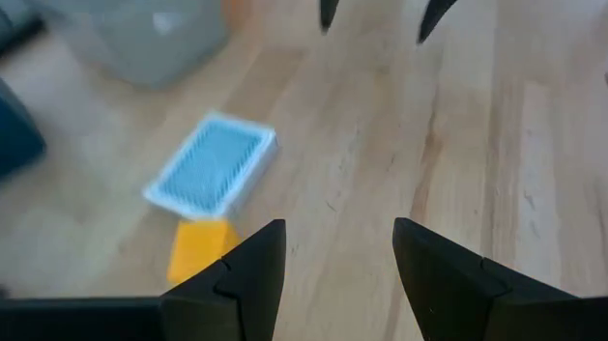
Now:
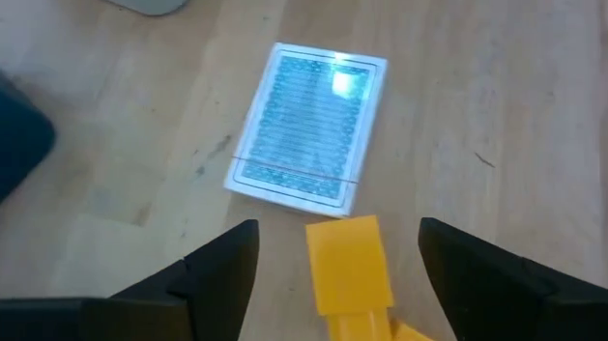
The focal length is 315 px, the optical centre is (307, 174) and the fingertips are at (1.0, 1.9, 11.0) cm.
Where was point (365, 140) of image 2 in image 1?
[245, 177]
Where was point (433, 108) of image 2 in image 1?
[307, 168]
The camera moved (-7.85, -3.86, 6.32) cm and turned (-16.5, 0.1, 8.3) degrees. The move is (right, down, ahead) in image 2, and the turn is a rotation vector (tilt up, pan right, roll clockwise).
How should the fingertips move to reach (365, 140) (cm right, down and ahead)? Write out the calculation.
Same point in image 1: (245, 177)
Lens distortion: small
With the camera's turn undone = (245, 177) rotated by (16.5, -0.1, -8.3) degrees = (237, 94)
Disparity in x = 237 - 365 = -128 px
Pixels from centre = 237 - 307 = -70 px
Depth = (focal length × move right - pixels from centre × move ahead) / disparity = (315 × (-7.85) - (-70) × 6.32) / (-128) = (-2472.75 - (-442.4)) / (-128) = -2030.35 / (-128) = 15.9 cm
Right of the camera = (x - centre x) × depth / focal length = (365 - 307) × 15.9 / 315 = 2.9 cm
Down from the camera = (y - centre y) × depth / focal length = (140 - 174) × 15.9 / 315 = -1.7 cm
Offset = (right, down, depth) - fingertips = (2.9, -1.7, 15.9) - (1.0, 1.9, 11.0) = (1.9, -3.6, 4.9) cm
Would closing now pinch that exact spot? no
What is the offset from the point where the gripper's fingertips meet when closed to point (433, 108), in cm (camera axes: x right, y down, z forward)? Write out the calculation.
Same point in image 1: (307, 168)
Lens distortion: small
With the camera's turn undone = (307, 168) rotated by (16.5, -0.1, -8.3) degrees = (299, 75)
Disparity in x = 299 - 433 = -134 px
Pixels from centre = 299 - 307 = -8 px
Depth = (focal length × move right - pixels from centre × move ahead) / disparity = (315 × (-7.85) - (-8) × 6.32) / (-134) = (-2472.75 - (-50.56)) / (-134) = -2422.19 / (-134) = 18.1 cm
Right of the camera = (x - centre x) × depth / focal length = (433 - 307) × 18.1 / 315 = 7.2 cm
Down from the camera = (y - centre y) × depth / focal length = (108 - 174) × 18.1 / 315 = -3.8 cm
Offset = (right, down, depth) - fingertips = (7.2, -3.8, 18.1) - (1.0, 1.9, 11.0) = (6.2, -5.7, 7.1) cm
Would closing now pinch that exact spot? no
